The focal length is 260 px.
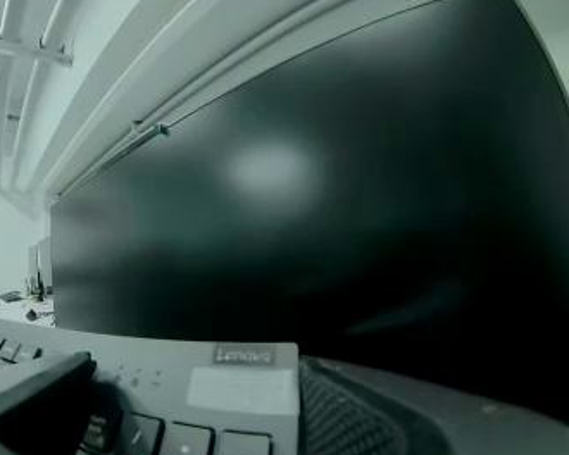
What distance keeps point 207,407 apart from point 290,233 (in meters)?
0.081

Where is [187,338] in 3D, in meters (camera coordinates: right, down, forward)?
(-0.060, 0.074, 0.155)

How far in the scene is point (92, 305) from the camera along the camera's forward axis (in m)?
0.228

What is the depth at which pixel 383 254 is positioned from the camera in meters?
0.108

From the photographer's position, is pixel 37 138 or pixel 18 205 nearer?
pixel 37 138

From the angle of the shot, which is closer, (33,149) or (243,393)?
(243,393)

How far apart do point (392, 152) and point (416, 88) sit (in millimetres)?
28

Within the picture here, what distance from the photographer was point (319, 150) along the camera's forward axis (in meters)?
0.120

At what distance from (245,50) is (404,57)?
0.904m

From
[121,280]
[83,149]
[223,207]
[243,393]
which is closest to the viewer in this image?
[243,393]

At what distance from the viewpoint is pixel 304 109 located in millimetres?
123

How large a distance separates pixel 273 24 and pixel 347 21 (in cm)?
24.8

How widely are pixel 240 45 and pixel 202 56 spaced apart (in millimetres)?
147

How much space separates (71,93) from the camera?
40.95 inches

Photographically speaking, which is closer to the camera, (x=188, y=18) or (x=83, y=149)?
(x=188, y=18)

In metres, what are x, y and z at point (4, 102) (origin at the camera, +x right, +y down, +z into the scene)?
(-1.483, -0.748, 0.808)

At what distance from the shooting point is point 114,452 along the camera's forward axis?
54 millimetres

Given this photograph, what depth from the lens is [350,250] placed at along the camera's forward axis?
0.372ft

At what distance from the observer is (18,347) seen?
75 mm

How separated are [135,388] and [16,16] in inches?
50.61

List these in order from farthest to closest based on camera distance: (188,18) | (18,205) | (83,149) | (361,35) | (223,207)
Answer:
1. (18,205)
2. (83,149)
3. (188,18)
4. (223,207)
5. (361,35)

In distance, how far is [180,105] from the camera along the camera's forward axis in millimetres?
1023

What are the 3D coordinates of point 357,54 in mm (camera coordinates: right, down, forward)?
(38, -77, 112)
